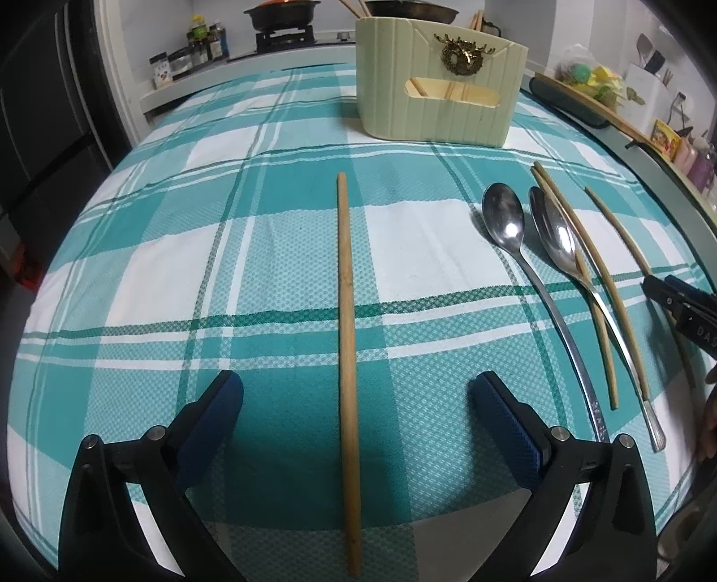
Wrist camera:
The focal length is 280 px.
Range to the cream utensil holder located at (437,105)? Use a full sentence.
Along the camera's viewing axis, the cream utensil holder located at (437,105) is 7.9 inches out.
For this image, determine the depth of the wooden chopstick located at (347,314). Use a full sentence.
In camera coordinates, the wooden chopstick located at (347,314) has a depth of 5.0 inches.
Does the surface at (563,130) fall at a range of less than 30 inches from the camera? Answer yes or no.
yes
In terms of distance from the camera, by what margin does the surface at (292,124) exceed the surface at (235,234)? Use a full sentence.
Relative to the camera, the surface at (292,124) is deeper than the surface at (235,234) by 4.0 inches.
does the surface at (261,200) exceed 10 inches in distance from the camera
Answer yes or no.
no
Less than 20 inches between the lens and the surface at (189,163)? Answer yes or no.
yes
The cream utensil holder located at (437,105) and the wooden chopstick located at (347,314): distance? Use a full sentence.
As the crow flies, the cream utensil holder located at (437,105) to the wooden chopstick located at (347,314) is 8.3 inches.
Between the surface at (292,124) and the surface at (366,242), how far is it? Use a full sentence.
In the real scene, the surface at (366,242) and the surface at (292,124) are separated by 8.3 inches, point to point.
